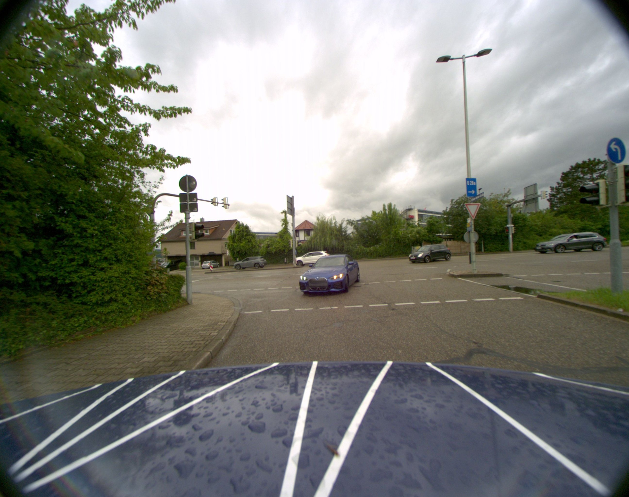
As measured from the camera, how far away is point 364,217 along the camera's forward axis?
3835cm

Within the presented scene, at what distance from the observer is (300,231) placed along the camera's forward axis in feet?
139

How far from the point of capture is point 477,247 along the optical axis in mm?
30635

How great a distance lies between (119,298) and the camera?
4860 millimetres

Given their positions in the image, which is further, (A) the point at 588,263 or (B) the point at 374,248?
(B) the point at 374,248

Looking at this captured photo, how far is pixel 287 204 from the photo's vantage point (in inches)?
912

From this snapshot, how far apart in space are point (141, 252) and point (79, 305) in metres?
1.47

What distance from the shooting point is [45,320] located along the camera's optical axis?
351 centimetres

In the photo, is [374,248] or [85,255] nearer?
[85,255]

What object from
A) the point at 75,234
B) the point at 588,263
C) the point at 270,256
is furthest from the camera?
the point at 270,256

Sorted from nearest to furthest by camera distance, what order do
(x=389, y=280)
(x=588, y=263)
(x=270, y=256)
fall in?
1. (x=389, y=280)
2. (x=588, y=263)
3. (x=270, y=256)

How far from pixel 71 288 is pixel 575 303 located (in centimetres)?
1076

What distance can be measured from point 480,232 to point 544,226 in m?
13.7

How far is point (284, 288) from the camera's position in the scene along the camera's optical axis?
439 inches

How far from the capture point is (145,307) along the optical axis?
5660 millimetres

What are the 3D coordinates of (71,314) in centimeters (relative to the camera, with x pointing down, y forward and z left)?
(115, 399, 441)

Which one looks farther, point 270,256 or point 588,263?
point 270,256

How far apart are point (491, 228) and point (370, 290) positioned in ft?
95.5

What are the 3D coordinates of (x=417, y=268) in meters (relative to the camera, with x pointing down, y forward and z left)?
(1.31, 16.79, -7.75)

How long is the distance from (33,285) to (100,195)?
6.58 feet

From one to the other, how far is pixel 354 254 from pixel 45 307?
3213 centimetres

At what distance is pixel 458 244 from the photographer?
31.1 m

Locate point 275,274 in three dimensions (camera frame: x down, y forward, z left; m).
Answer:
(1.99, 18.42, 3.38)
